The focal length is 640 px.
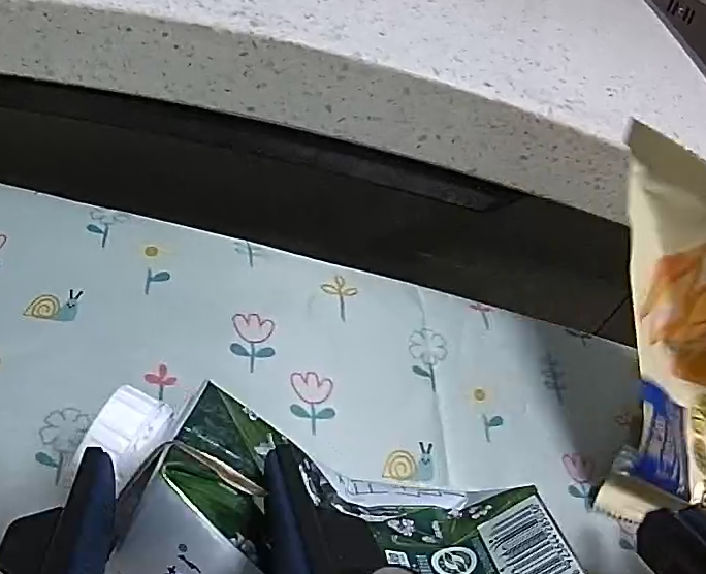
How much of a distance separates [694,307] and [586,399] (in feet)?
0.23

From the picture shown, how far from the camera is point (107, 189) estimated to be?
0.856 ft

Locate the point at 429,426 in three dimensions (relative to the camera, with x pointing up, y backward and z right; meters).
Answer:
(-0.049, -0.221, 0.028)

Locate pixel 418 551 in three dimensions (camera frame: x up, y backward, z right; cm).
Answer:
(-6.4, -14.8, 1.9)

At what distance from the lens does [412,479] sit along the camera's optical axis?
8.11 inches

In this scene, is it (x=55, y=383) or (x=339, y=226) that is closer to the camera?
(x=55, y=383)

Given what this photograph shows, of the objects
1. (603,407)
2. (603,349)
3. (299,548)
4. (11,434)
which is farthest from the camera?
(603,349)

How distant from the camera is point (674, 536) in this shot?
0.559ft

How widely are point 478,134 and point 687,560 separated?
0.18 m

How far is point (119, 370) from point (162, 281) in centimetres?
4.2

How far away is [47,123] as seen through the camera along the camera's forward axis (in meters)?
0.25

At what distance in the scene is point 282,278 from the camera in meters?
0.24

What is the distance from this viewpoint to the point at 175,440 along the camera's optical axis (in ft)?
0.38

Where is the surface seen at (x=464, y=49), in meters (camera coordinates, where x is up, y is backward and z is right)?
(0.104, -0.267, 0.054)

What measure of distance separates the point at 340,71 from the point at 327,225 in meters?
0.07

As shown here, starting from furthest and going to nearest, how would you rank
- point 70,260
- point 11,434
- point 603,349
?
point 603,349, point 70,260, point 11,434

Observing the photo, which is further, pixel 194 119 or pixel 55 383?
pixel 194 119

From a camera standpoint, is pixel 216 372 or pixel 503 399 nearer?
pixel 216 372

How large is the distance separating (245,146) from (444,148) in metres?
0.08

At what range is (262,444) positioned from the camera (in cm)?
12.6

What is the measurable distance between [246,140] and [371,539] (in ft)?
0.66

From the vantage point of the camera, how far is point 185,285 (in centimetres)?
23.0

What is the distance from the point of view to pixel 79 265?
22.1 cm
